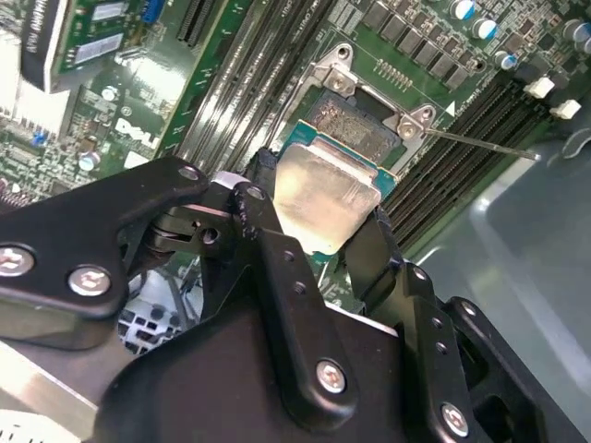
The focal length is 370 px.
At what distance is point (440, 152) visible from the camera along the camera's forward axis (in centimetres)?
20.6

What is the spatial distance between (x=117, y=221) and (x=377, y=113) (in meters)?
0.155

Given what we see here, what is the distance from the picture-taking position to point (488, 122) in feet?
0.639

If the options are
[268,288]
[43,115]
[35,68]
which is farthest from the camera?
[43,115]

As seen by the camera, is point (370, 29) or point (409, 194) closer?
point (370, 29)

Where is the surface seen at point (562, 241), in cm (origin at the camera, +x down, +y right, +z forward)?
(1.0, 12.6, 17.0)

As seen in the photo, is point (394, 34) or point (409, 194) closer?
point (394, 34)

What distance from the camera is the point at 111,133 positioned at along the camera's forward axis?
207 mm

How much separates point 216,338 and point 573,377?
5.77 inches

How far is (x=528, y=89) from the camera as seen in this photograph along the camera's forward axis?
0.570ft

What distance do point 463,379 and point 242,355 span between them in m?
0.049

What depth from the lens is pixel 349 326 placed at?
0.087m

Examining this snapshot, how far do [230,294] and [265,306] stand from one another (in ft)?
0.068

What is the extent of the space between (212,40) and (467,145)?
14.4cm

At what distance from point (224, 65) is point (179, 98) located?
3.5 cm

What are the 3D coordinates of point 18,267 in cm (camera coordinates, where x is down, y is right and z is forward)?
(0.7, -4.3, 5.6)

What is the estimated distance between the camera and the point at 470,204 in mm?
228

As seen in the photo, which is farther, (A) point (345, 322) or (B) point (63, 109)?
(B) point (63, 109)

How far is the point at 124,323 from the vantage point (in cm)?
28.9

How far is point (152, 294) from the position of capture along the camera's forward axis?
300mm

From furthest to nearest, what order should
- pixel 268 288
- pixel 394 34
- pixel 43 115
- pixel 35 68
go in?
pixel 43 115 > pixel 394 34 > pixel 35 68 > pixel 268 288

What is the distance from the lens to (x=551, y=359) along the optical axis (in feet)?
0.486

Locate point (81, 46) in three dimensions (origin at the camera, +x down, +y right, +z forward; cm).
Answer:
(-6.0, -7.3, 12.6)
